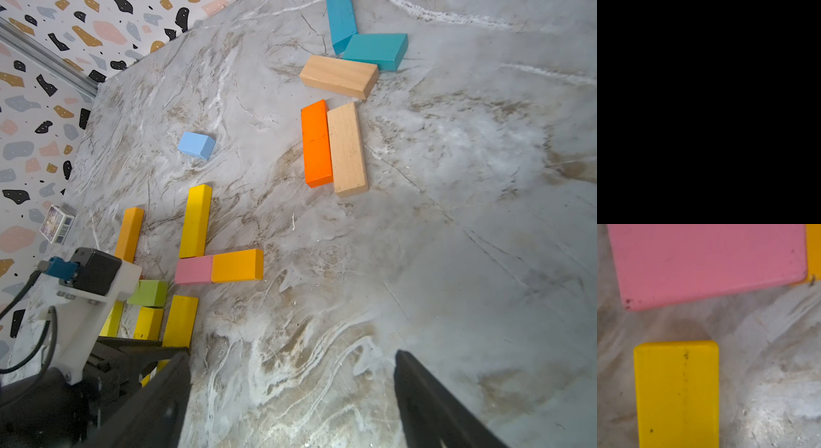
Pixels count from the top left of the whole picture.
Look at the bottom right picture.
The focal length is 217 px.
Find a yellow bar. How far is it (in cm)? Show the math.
Location: (677, 412)
Edges: (639, 443), (719, 442)
Apparent size = √((719 − 639)² + (443 − 442)²) = 80 px
Physical size ≈ 2.8 cm
Distance from the camera = focal length × physical size / apparent size = 217 × 2.8 / 80 = 7.6 cm
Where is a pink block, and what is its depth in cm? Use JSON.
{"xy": [707, 244], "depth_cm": 6.8}
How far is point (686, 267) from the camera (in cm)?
6.9
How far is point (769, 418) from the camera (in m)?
0.095
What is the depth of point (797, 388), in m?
0.092
